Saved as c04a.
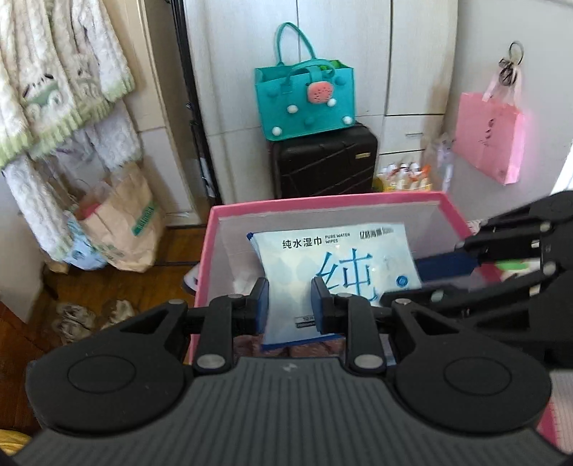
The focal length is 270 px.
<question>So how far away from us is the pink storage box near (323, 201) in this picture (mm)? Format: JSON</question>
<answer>{"result_mm": 214}</answer>
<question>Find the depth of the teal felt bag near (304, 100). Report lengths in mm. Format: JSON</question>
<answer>{"result_mm": 705}</answer>
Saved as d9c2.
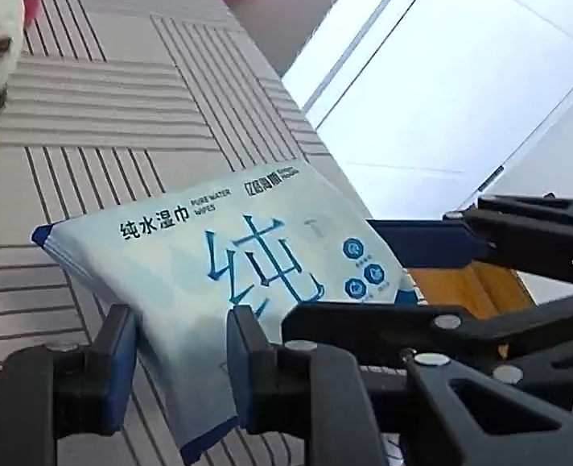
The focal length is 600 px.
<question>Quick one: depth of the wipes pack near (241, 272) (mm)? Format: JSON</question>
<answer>{"result_mm": 188}</answer>
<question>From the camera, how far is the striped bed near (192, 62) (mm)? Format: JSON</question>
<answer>{"result_mm": 417}</answer>
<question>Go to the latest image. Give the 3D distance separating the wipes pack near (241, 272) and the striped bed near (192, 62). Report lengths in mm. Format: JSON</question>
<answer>{"result_mm": 271}</answer>
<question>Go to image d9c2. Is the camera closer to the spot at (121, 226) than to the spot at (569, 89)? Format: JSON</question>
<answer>{"result": true}</answer>
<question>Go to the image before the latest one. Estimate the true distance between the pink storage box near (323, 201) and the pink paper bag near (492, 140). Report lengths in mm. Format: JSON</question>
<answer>{"result_mm": 893}</answer>
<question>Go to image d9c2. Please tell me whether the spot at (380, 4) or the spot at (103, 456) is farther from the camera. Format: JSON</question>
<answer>{"result": "spot at (380, 4)"}</answer>
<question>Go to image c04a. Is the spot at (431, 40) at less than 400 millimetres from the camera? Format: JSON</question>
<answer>{"result": false}</answer>
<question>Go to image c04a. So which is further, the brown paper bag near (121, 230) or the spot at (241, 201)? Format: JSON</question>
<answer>{"result": "spot at (241, 201)"}</answer>
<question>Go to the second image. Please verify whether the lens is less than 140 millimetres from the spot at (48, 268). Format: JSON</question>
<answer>{"result": false}</answer>
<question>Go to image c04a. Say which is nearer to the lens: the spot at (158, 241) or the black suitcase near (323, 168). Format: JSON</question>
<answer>{"result": "black suitcase near (323, 168)"}</answer>
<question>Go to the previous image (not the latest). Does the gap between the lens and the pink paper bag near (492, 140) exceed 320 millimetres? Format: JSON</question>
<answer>{"result": true}</answer>
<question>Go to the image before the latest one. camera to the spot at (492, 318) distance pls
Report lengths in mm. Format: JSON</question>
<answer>{"result_mm": 82}</answer>
